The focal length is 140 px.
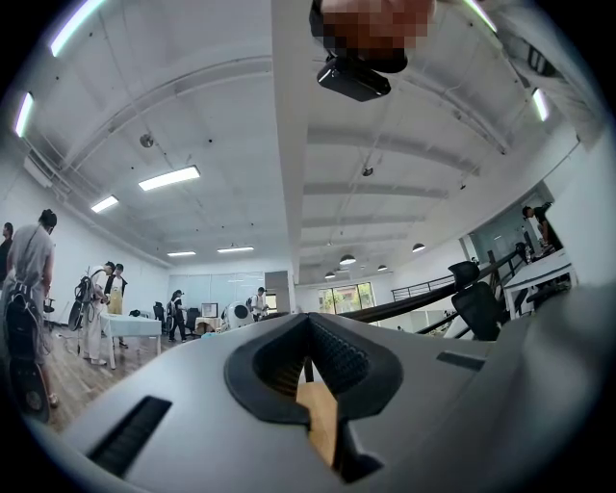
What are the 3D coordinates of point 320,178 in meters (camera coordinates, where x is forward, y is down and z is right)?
(3.461, -1.650, 0.330)

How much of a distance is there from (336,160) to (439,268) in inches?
242.76

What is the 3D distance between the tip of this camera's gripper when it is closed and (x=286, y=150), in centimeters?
119.4

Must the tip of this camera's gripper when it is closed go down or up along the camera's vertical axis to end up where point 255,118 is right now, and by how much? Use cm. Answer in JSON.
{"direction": "up", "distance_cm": 213.4}

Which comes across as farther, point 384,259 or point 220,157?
point 384,259

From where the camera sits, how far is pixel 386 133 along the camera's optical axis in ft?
7.350

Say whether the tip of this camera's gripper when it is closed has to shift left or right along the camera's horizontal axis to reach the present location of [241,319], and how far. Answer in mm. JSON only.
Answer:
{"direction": "left", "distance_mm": 853}

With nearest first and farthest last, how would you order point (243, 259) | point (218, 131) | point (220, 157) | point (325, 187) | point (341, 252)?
1. point (218, 131)
2. point (220, 157)
3. point (325, 187)
4. point (243, 259)
5. point (341, 252)

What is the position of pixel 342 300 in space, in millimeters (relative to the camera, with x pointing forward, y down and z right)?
(6909, 2854, 1719)

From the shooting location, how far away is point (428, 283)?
5.336 m

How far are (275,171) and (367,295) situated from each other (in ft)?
22.966

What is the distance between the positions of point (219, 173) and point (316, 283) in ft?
20.153

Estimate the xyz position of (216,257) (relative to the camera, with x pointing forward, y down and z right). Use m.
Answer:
(5.450, 0.561, -3.813)

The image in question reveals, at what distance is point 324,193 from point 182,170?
10.332ft

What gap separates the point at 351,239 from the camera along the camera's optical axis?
648.1cm

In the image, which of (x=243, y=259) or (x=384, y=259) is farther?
(x=384, y=259)

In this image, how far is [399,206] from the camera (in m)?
4.705

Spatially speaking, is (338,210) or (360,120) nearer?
(360,120)

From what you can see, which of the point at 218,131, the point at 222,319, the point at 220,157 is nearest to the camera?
the point at 222,319

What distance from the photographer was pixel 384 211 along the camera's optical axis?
494.9 centimetres

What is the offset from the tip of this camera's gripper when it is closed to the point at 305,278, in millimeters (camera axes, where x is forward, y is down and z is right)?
(7112, 1702, -123)

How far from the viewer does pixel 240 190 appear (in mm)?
3347

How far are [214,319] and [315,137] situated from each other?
5.581m

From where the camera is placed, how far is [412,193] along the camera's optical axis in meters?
3.979

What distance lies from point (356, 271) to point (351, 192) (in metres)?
4.766

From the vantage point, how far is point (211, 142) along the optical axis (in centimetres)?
206.0

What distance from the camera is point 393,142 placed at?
94.65 inches
